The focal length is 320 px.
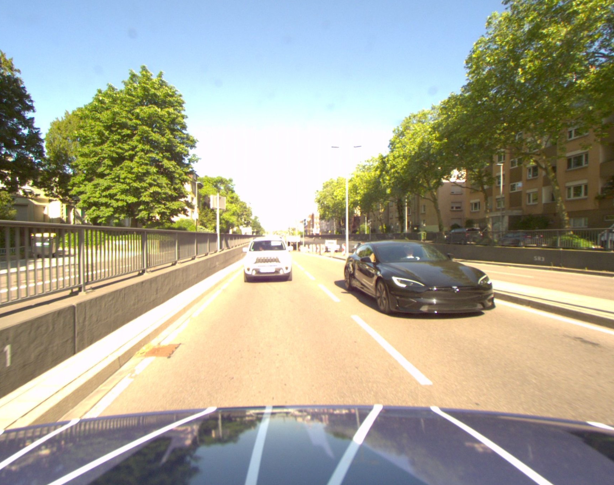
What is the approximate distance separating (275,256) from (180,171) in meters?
18.7

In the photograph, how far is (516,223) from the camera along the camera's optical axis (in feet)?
124

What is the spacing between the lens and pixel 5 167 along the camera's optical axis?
19.8 meters

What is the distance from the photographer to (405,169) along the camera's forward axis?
38139 mm

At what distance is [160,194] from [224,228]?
181 ft

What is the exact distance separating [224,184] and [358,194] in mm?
28781

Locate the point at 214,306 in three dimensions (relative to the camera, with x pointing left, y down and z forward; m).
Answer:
(2.44, 1.66, 8.07)

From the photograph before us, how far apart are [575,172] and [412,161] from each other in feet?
46.2

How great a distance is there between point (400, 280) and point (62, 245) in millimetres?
6105

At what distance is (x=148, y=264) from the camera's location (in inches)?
276

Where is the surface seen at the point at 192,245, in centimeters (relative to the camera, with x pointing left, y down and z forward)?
(414, 10, 1109)

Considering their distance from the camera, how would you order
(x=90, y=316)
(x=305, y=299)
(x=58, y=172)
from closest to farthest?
(x=90, y=316), (x=305, y=299), (x=58, y=172)

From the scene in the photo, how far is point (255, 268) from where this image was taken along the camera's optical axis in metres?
11.3

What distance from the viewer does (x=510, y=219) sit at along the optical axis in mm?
38446

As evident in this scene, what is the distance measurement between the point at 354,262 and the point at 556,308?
4.07 metres

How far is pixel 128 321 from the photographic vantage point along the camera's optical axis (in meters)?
5.25

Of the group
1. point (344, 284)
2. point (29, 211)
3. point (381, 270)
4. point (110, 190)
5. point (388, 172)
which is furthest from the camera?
point (388, 172)

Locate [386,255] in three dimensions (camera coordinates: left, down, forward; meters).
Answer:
(-1.96, 0.33, 8.57)

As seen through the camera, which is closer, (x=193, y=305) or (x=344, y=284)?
(x=193, y=305)

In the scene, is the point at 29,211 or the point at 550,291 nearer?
the point at 550,291

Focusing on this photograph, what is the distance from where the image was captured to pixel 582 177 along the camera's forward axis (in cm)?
3187

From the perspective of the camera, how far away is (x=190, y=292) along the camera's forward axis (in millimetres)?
9207

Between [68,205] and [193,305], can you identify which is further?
[68,205]
